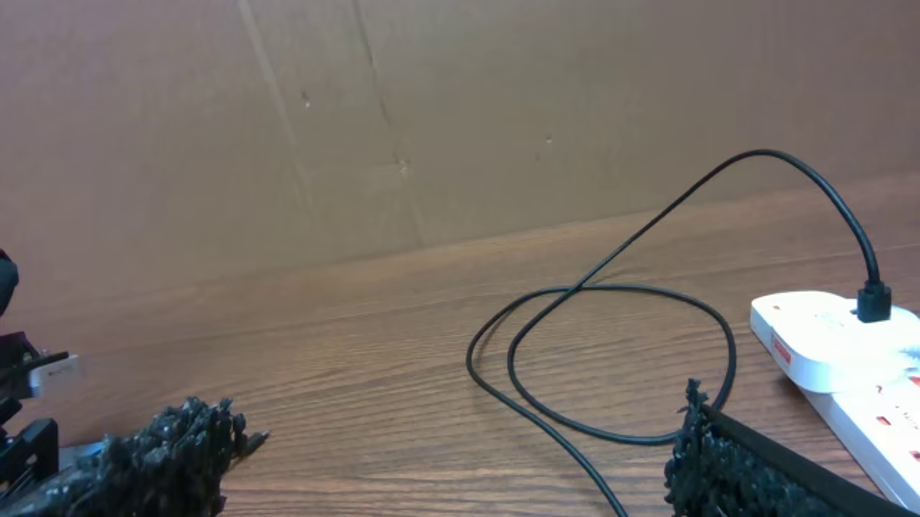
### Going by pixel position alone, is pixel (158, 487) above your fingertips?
no

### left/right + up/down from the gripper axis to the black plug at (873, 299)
9.0 inches right; 2.2 inches down

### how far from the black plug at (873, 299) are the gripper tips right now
approximately 11.0 inches

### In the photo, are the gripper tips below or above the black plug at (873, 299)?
below

